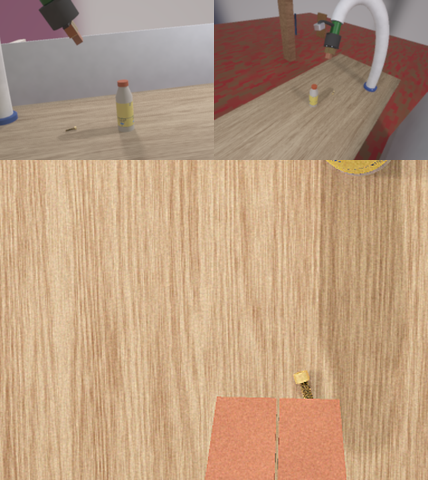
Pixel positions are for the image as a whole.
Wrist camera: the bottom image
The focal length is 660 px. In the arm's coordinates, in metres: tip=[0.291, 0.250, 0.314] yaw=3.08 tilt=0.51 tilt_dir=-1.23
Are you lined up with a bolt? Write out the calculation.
Bolt: pixel (303, 383)
Spot straight below the gripper: (370, 308)
Error right in the image ~ -0.039 m
Error up in the image ~ -0.048 m
Image right, in the arm's axes = (cos(yaw), sin(yaw)) = (cos(3.08), sin(3.08)) = (-0.998, 0.062)
Image up, in the arm's axes = (-sin(yaw), cos(yaw)) = (-0.062, -0.998)
Move = error right * image right + error up * image up = -0.039 * (-0.998, 0.062) + (-0.048) * (-0.062, -0.998) = (0.042, 0.045) m
Target = tip + move = (0.291, 0.250) + (0.042, 0.045) = (0.333, 0.295) m
Length of the move = sqrt(0.042**2 + 0.045**2) = 0.062 m
Lined up (within 0.02 m)? 0.062 >= 0.02, so no
